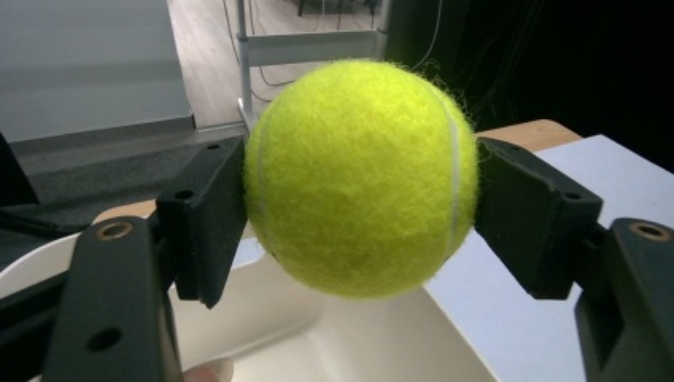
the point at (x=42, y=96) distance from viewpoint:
125 cm
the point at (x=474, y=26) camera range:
160 cm
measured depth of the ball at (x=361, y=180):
8 cm
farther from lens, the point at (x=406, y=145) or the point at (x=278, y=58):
the point at (x=278, y=58)
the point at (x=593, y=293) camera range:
7 cm
